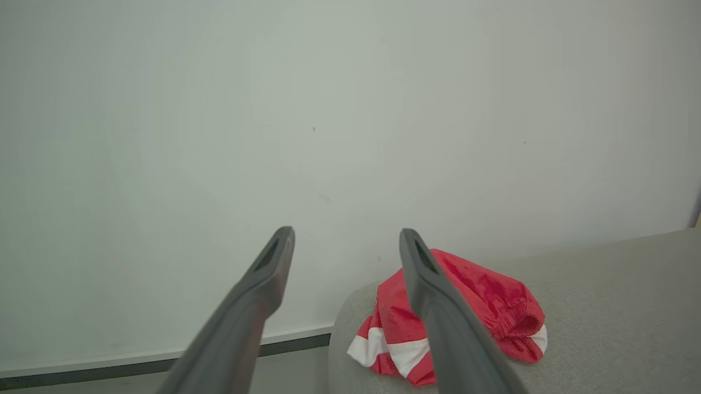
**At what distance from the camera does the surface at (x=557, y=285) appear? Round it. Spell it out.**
thirty-nine centimetres

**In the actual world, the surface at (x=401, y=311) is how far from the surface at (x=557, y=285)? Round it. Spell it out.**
twenty-seven centimetres

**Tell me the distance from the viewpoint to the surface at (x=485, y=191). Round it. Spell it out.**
seventy-one centimetres

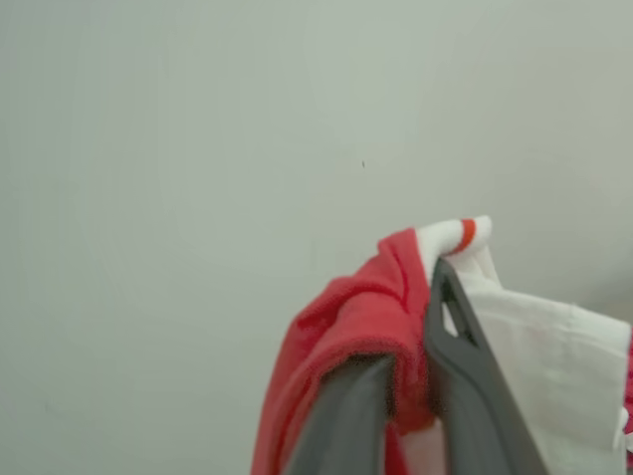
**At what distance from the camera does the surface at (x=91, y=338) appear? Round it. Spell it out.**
fifty-eight centimetres

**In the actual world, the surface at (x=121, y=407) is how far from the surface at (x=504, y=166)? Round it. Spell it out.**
seventy centimetres

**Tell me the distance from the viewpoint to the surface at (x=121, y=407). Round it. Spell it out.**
sixty-one centimetres

